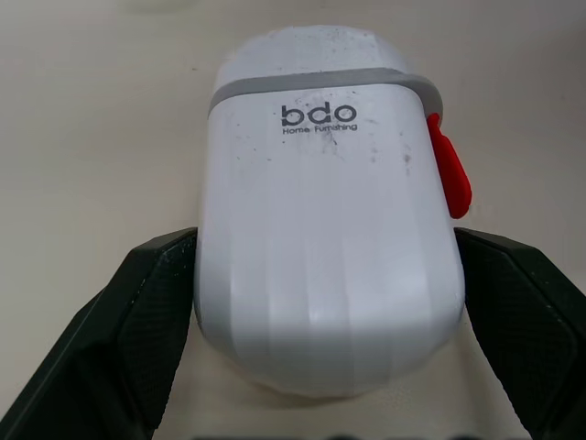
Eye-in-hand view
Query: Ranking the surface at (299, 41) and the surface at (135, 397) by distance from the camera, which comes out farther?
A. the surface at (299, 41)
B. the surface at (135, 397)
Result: A
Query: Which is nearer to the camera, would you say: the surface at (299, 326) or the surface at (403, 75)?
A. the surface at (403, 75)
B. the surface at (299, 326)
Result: B
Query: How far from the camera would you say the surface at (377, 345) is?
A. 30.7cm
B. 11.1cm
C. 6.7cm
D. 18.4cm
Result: C
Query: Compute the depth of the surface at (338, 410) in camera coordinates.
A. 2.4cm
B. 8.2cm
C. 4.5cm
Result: B
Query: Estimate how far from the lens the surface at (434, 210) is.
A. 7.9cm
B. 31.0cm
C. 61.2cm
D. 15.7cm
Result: A
